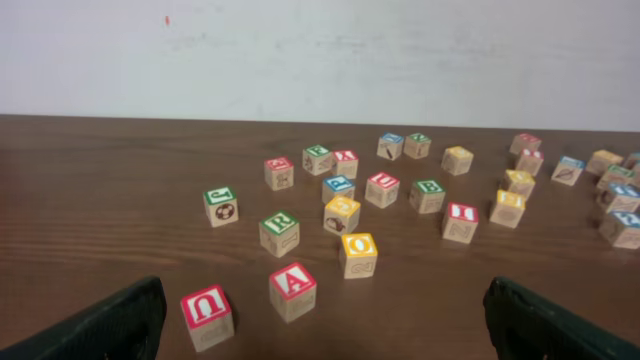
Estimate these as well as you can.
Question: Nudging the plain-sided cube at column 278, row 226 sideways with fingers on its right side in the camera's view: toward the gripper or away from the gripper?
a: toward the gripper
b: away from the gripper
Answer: b

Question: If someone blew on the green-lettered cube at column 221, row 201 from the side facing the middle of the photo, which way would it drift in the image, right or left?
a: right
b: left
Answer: b

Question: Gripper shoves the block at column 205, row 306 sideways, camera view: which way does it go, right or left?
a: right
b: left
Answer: b

